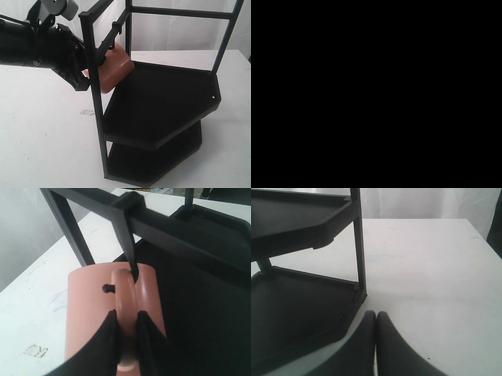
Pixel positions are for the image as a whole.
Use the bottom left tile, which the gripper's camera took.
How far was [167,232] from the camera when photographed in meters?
0.077

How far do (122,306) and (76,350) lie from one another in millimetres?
51

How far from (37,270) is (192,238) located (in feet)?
1.902

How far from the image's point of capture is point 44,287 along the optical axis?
0.524 m

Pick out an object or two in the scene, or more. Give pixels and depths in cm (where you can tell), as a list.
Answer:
- thin black metal hook [132, 264]
- squarish black clip [129, 201]: 8.3 cm
- small salmon-pink ceramic mug [87, 309]: 12.4 cm

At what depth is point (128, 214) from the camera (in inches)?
3.27

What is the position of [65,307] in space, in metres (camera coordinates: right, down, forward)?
(-0.143, 0.082, 0.467)

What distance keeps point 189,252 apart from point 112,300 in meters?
0.060

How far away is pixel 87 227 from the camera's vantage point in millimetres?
689

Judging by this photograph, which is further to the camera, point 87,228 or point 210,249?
point 87,228

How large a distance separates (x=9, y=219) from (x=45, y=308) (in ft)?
0.957

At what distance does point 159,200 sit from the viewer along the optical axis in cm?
71.6

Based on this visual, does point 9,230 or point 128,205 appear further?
point 9,230

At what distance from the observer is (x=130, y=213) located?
0.274ft

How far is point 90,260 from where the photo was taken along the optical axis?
0.183 metres

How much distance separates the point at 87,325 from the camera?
0.407 feet

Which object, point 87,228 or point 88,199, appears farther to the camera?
point 87,228

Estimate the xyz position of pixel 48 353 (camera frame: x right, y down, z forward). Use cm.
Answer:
(-15.6, 16.4, 39.9)
